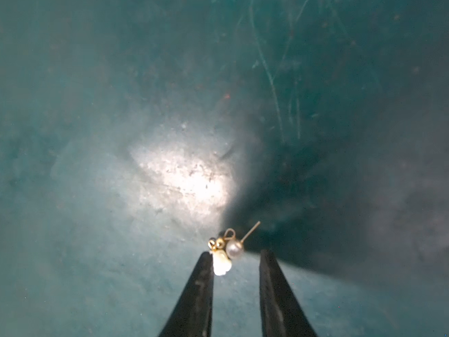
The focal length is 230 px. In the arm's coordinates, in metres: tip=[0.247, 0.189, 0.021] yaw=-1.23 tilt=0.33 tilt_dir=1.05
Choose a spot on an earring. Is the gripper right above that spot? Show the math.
Earring: at (226, 247)
Going straight down, the gripper lands at: (242, 250)
Error right in the picture ≈ -0.007 m
Error up in the picture ≈ 0.001 m
Picture right, in the arm's axes = (cos(yaw), sin(yaw)) = (cos(-1.23), sin(-1.23)) = (0.334, -0.942)
Picture up, in the arm's axes = (-sin(yaw), cos(yaw)) = (0.942, 0.334)
Move = error right × picture right + error up × picture up = -0.007 × (0.334, -0.942) + 0.001 × (0.942, 0.334) = (-0.001, 0.007) m
Target = tip + move = (0.247, 0.189) + (-0.001, 0.007) = (0.246, 0.196) m
Length of the move = √((-0.001)² + 0.007²) = 0.007 m
Lined up (within 0.02 m)? 0.007 < 0.02, so yes
